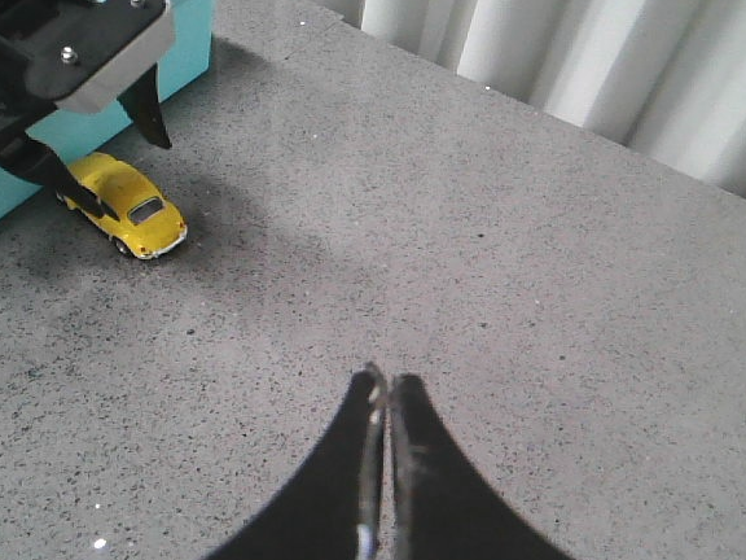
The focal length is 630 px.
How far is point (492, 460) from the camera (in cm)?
39.0
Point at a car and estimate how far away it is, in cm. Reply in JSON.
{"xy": [144, 224], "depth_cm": 43.2}
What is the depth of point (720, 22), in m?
0.566
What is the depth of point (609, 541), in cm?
37.0
